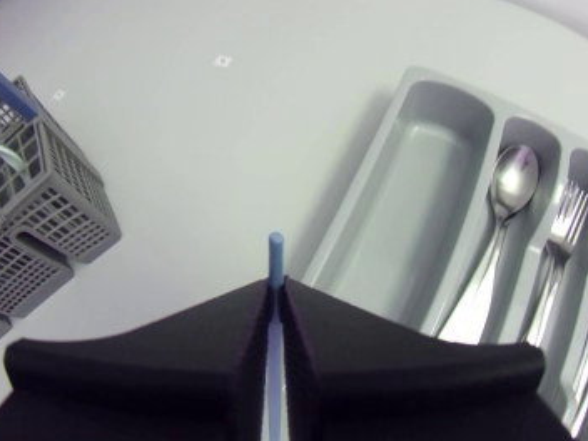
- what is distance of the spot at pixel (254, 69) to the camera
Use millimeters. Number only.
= 386
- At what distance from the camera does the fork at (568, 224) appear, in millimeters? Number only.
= 269
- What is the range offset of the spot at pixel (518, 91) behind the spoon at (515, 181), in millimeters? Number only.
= 62
